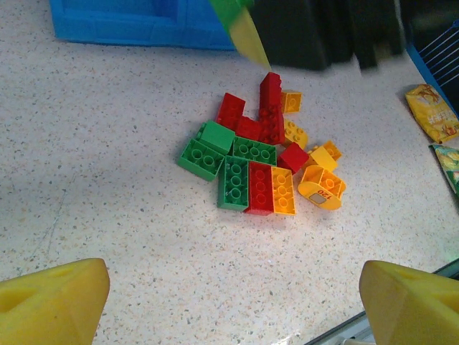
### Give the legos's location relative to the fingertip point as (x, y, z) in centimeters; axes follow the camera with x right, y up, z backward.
(4.1, 4.3, -26.9)

